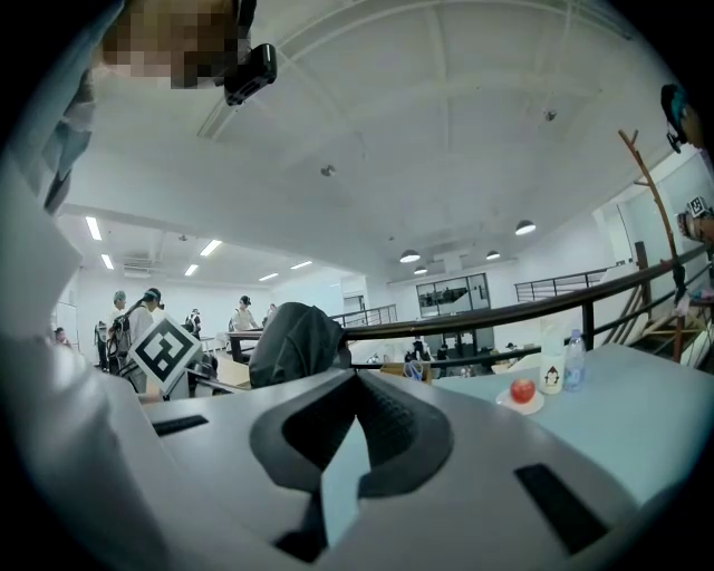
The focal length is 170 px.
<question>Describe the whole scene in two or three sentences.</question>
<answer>A gripper with dark, textured fingertips is seen up close in a large white indoor space with ceiling lights. To the right is a pale table with a red fruit on a small plate, a white cup with a penguin picture and a clear bottle. Dark railings run behind it, and several people are in the background on the left.</answer>
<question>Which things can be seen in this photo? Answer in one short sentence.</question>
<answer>There is a gripper, a pale table, a red fruit on a plate, a white cup, a clear bottle, dark railings, ceiling lights and several people.</answer>
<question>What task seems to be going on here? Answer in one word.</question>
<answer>Grasping</answer>
<question>Measure the straight-line distance from the spot at (297, 344) to the spot at pixel (366, 191). Measure in m. Just the number.</question>
<answer>3.57</answer>
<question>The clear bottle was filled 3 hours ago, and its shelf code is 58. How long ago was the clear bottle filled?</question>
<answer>The clear bottle was filled 3 hours ago.</answer>
<question>Find the distance between the spot at pixel (479, 245) and the camera. Measure in m. Just the number.</question>
<answer>5.12</answer>
